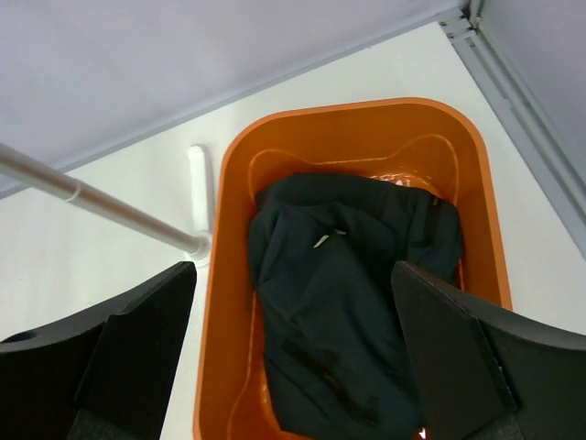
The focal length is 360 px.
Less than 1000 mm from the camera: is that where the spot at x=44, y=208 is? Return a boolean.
true

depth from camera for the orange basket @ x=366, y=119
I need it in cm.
Approximately 40.3 cm.

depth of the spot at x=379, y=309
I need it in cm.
I'd say 36.3 cm.

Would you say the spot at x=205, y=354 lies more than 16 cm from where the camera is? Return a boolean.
true

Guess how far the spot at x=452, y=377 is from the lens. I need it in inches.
Roughly 3.7 in.

